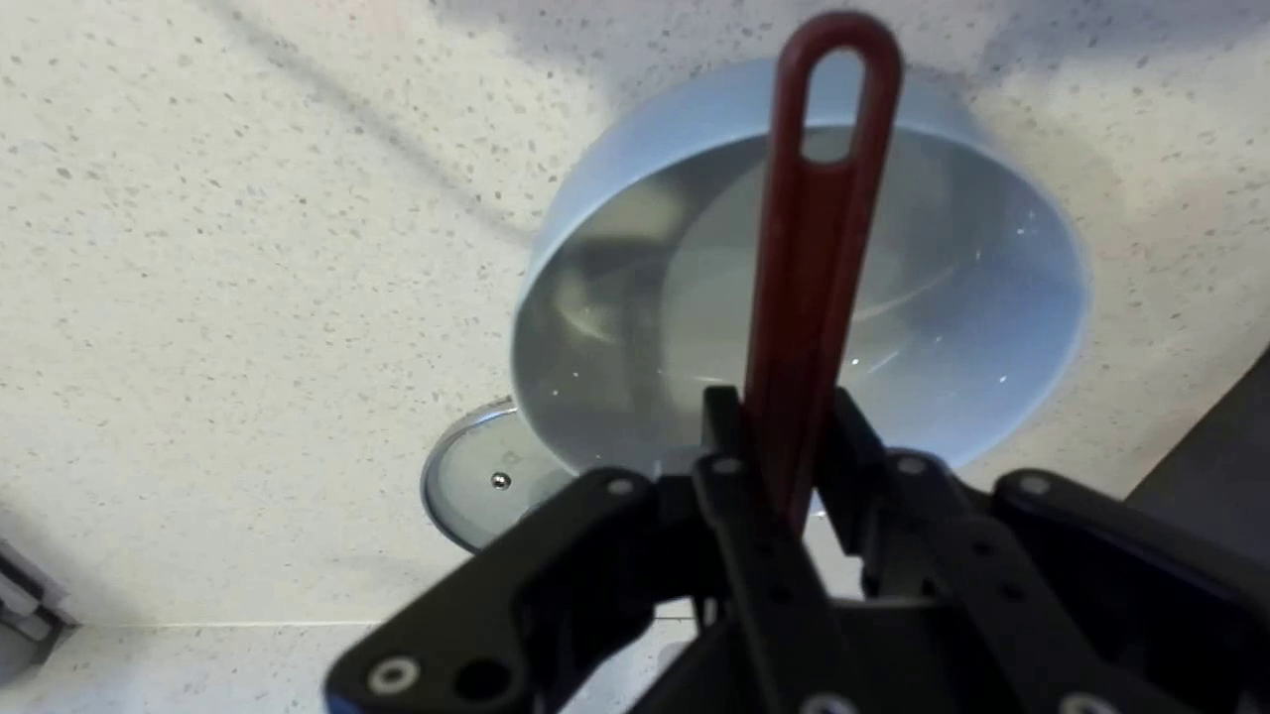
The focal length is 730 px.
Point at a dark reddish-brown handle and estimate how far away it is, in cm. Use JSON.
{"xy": [818, 194], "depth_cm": 12.8}
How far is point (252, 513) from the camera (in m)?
0.405
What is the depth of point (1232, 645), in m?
0.093
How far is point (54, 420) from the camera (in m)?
0.342
